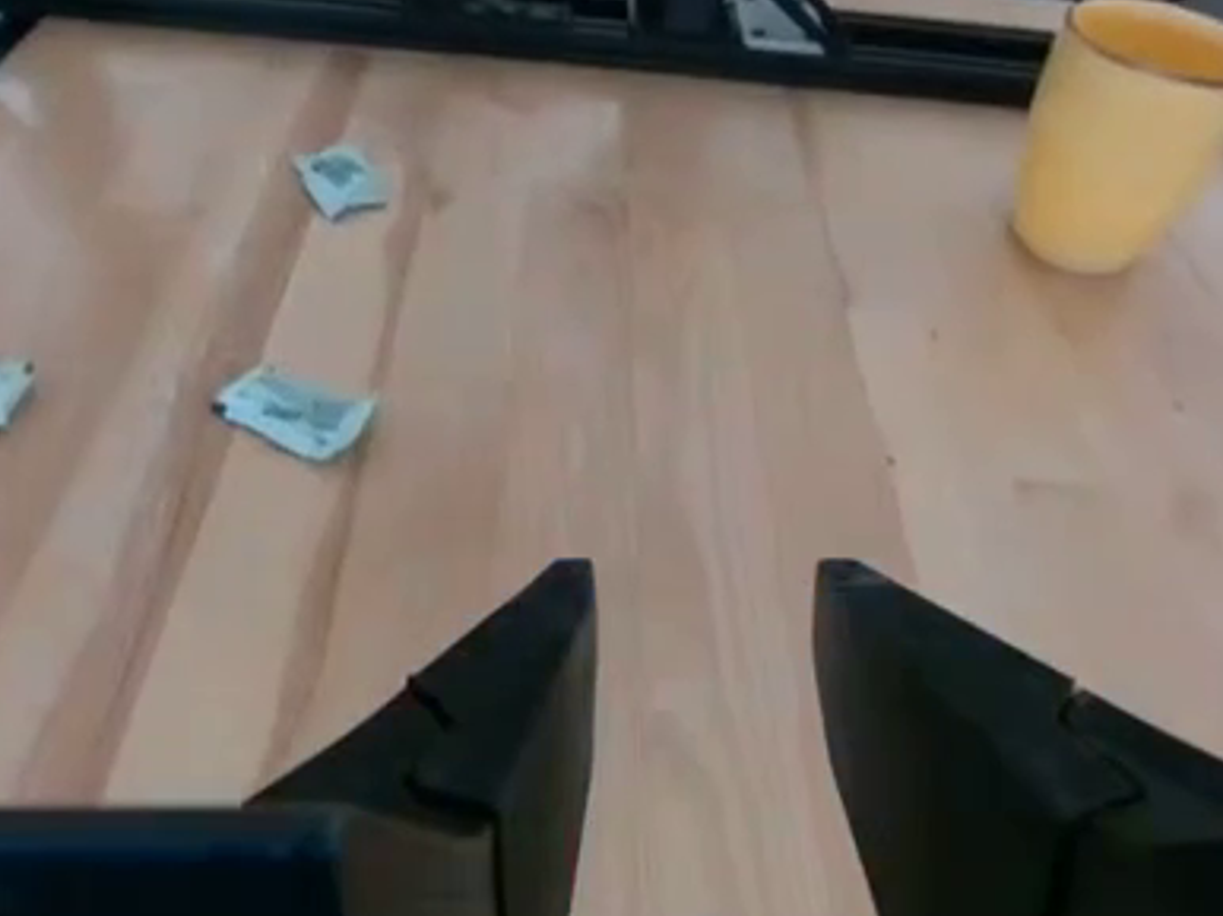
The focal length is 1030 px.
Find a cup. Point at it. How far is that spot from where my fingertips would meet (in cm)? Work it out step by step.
Where the fingertips would meet: pixel (702, 601), depth ≈ 10.9 cm
Cup: pixel (1154, 80), depth ≈ 41.1 cm
Ahead = object depth − fingertip depth = 41.1 − 10.9 = 30.2 cm
Right of the fingertips ≈ 21.2 cm
Down from the fingertips ≈ -15.8 cm
Straight-line distance = √(ahead² + right² + down²) = √(30.2² + 21.2² + (-15.8)²) = 40.1 cm
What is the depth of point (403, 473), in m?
0.35
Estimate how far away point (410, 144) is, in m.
0.51
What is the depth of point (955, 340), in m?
0.44
